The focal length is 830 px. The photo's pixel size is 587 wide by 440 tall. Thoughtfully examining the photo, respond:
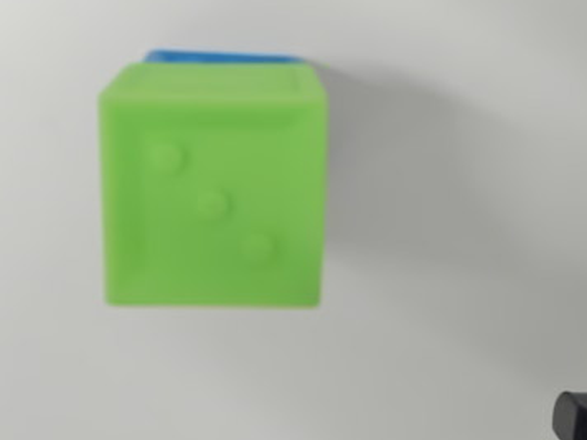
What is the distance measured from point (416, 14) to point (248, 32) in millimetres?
58

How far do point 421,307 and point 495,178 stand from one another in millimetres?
56

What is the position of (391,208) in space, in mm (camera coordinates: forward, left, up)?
(309, -36, 4)

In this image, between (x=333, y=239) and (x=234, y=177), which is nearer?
(x=234, y=177)

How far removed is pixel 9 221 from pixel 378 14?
152mm

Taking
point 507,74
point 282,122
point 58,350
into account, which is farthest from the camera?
point 58,350

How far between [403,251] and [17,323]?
148 millimetres

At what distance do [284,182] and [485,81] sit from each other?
0.128m

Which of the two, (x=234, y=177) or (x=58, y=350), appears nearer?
(x=234, y=177)

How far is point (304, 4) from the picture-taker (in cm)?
28.4

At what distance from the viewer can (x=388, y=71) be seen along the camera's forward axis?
29.3cm

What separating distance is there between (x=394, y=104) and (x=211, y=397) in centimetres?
13.3

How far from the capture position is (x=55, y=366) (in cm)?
32.0

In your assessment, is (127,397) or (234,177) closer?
(234,177)

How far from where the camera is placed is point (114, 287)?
0.659 ft

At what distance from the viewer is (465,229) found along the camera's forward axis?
314 millimetres

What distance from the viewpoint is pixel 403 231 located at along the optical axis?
0.312m

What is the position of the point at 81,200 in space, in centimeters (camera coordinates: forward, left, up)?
(30.0, 7.7, 0.7)

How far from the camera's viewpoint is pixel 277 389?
0.329 meters

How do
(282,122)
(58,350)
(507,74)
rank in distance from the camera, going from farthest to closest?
(58,350) → (507,74) → (282,122)

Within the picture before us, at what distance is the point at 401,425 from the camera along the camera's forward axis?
338 millimetres

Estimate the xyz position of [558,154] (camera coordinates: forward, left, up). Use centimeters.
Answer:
(30.7, -9.5, 2.4)

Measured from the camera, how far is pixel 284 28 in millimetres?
286
